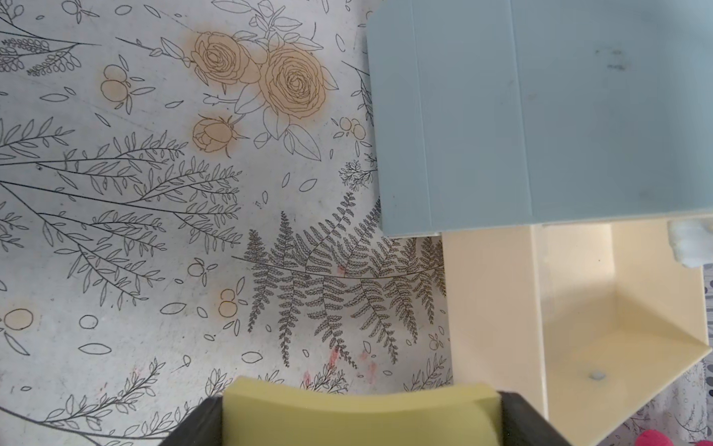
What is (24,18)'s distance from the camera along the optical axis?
0.14m

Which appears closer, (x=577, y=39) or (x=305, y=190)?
(x=577, y=39)

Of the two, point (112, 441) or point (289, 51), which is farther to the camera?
point (289, 51)

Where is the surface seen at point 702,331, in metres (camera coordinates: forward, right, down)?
(0.212, 0.215, 0.063)

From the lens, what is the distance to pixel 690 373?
45.2cm

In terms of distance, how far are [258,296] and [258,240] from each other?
28 millimetres

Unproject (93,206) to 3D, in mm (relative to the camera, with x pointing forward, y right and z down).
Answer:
(150, -116, -7)

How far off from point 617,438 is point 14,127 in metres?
0.51

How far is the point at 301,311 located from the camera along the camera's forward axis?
0.19m

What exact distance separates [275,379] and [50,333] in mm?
99

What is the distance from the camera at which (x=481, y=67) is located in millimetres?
139

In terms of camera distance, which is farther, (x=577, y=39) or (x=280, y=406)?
(x=577, y=39)

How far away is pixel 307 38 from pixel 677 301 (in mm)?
282

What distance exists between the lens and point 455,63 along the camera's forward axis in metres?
0.15

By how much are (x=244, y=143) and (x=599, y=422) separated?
0.690ft

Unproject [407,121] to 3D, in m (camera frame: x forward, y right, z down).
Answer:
(0.184, 0.028, -0.052)

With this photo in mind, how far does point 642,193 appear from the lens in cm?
9.5

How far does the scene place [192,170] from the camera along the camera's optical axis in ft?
0.56

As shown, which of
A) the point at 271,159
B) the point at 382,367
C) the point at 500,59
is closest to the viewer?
the point at 500,59

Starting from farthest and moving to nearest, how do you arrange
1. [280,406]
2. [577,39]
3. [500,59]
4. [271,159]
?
[271,159] > [500,59] > [577,39] > [280,406]

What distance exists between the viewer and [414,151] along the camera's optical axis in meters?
0.18

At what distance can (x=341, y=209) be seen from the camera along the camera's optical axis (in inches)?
8.21

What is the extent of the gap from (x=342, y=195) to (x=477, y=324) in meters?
0.10
